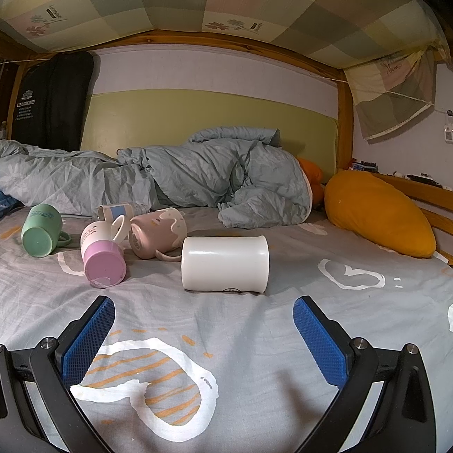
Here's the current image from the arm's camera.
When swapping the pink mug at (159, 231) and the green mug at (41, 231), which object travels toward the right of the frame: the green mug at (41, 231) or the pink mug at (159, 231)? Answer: The green mug
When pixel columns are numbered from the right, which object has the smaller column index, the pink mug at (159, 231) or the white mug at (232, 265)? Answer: The white mug
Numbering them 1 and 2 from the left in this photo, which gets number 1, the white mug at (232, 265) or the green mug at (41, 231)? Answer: The green mug
